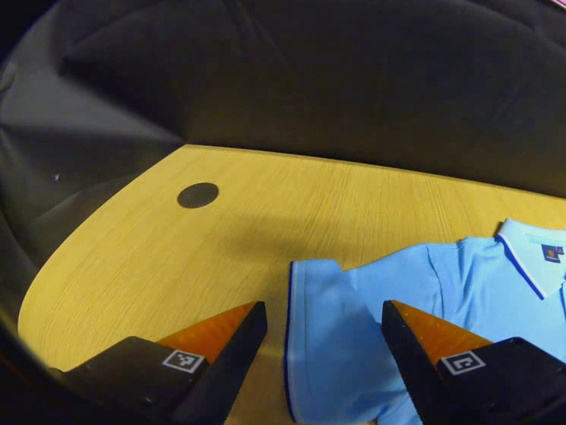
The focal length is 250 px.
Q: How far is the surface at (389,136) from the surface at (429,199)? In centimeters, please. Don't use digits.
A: Nine centimetres.
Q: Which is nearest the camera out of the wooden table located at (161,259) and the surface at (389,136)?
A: The wooden table located at (161,259).
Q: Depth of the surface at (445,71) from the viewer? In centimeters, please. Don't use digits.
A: Fifteen centimetres.
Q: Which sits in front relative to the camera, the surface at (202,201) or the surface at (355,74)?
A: The surface at (355,74).
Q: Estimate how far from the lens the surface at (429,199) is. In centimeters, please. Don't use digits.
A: Twenty-two centimetres.
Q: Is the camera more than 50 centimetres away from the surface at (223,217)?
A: Nope.
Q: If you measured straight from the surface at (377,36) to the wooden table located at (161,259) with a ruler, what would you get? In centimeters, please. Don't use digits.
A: Twenty-eight centimetres.
